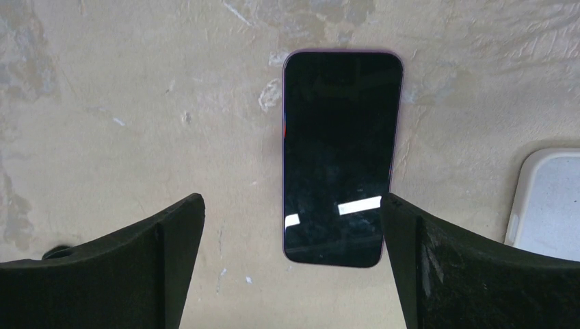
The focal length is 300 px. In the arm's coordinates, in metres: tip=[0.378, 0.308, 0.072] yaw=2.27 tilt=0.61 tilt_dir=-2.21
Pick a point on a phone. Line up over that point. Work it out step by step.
Phone: pixel (339, 157)
Spot straight below the gripper: (305, 169)
Gap right in the picture ~ 0.022 m
Gap up in the picture ~ 0.009 m
Picture right, in the arm's axes = (cos(yaw), sin(yaw)) = (cos(2.27), sin(2.27)) = (-0.644, 0.765)
Picture up, in the arm's axes = (-sin(yaw), cos(yaw)) = (-0.765, -0.644)
Move = gap right * picture right + gap up * picture up = 0.022 * (-0.644, 0.765) + 0.009 * (-0.765, -0.644) = (-0.021, 0.011) m
New position = tip + move = (0.378, 0.308) + (-0.021, 0.011) = (0.357, 0.319) m
Distance to move = sqrt((-0.021)**2 + 0.011**2) = 0.024 m
Lined up to begin with (within 0.02 m)? 0.024 >= 0.02, so no
